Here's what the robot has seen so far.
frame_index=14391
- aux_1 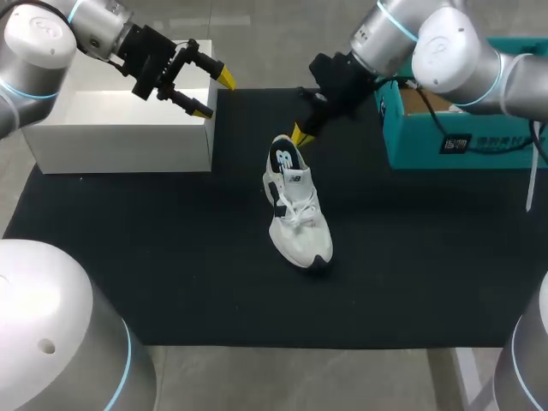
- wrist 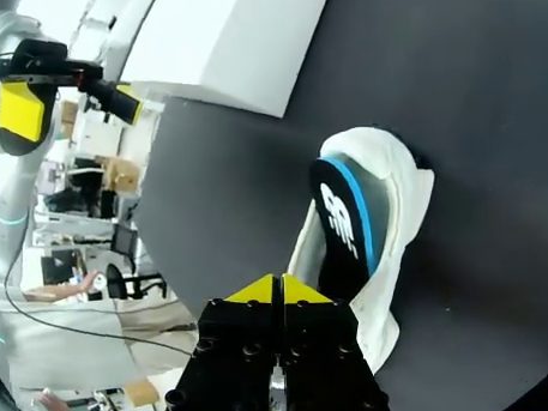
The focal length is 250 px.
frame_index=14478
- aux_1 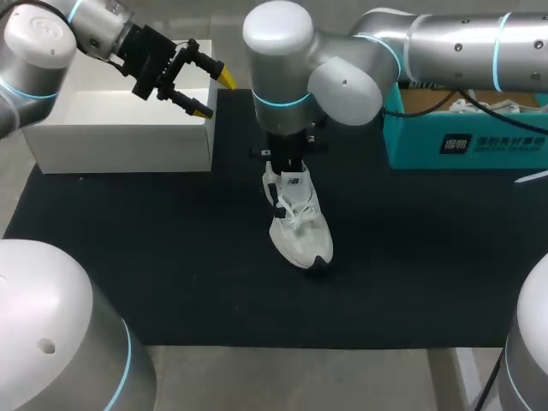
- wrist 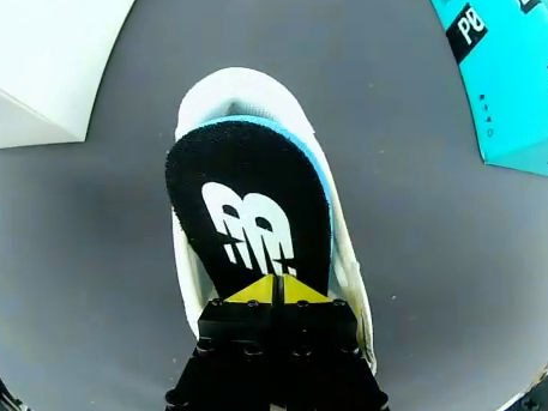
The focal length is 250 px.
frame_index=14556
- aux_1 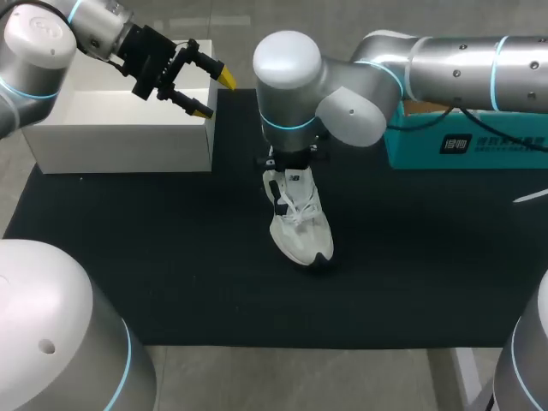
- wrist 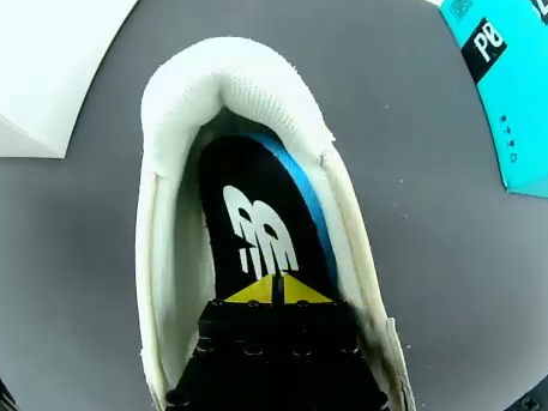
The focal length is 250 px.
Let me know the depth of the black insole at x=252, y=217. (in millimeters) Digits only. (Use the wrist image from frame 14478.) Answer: 89
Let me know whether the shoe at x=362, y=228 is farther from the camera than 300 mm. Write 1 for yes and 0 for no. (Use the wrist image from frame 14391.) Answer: 0
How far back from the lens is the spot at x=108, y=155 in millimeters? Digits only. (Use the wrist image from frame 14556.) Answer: 163
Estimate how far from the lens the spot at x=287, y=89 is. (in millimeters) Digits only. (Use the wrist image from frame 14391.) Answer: 312
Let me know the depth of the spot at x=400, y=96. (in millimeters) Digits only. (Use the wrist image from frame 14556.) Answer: 186
